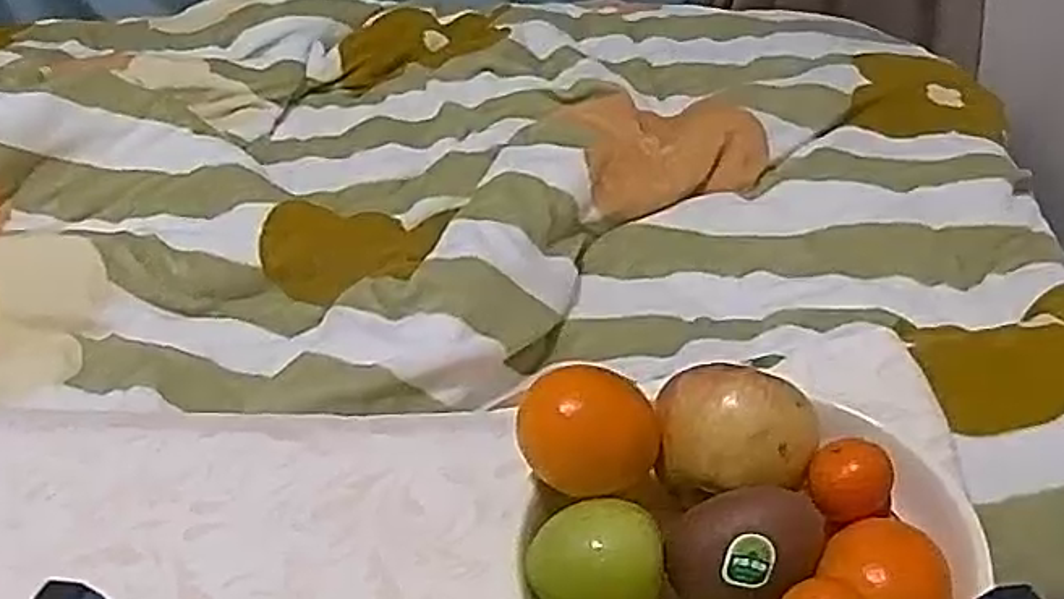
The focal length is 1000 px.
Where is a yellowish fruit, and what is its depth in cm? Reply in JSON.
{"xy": [737, 429], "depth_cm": 38.7}
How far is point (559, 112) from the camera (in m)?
1.034
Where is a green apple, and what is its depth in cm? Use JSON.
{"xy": [596, 564], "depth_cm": 36.3}
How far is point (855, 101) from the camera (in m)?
1.096
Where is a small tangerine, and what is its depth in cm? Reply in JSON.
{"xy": [851, 478], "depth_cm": 37.9}
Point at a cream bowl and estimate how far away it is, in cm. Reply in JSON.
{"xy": [956, 507], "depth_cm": 39.4}
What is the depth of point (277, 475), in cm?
46.8
